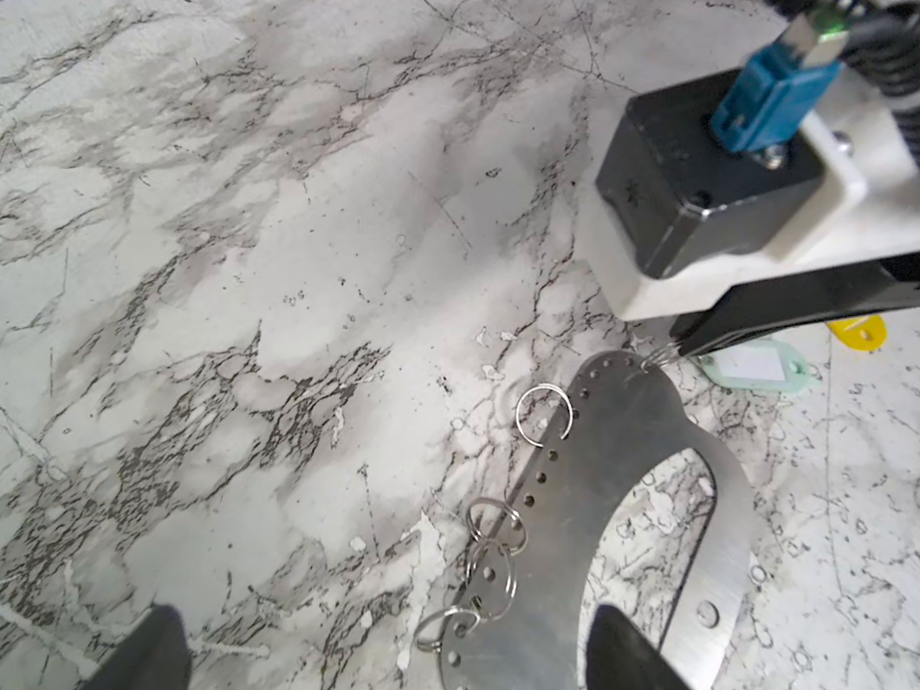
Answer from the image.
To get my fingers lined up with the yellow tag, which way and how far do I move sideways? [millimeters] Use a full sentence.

The side offset from the fingertips to the yellow tag works out to 218mm to the right.

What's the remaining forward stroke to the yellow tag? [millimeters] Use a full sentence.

Measured along the approach axis, the fingertips are short of the yellow tag by 166mm.

